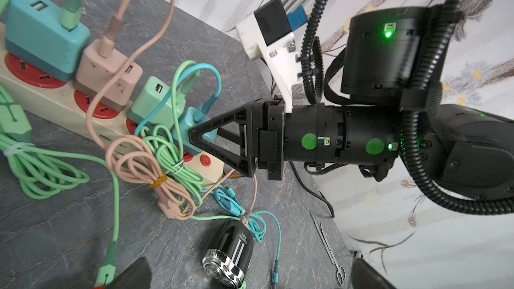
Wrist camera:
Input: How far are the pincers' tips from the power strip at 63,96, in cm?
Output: 20.5 cm
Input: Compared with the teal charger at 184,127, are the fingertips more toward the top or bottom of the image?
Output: bottom
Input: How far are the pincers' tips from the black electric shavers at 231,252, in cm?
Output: 15.2 cm
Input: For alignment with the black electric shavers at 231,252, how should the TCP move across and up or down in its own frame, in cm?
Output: 2.5 cm left, 11.2 cm down
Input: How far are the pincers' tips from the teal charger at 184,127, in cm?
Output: 14.4 cm
